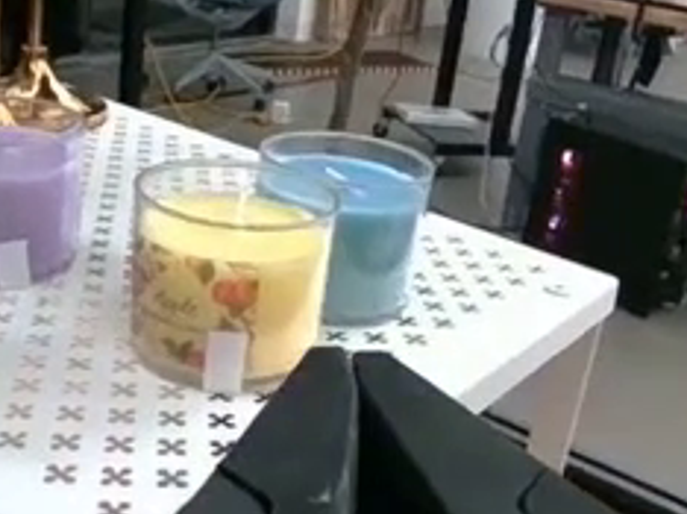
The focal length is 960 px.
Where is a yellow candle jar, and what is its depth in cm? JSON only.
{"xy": [233, 245], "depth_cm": 21.8}
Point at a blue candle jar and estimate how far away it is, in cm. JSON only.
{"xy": [368, 165], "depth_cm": 28.0}
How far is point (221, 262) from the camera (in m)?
0.216
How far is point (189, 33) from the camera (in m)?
4.068
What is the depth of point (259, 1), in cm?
479.4
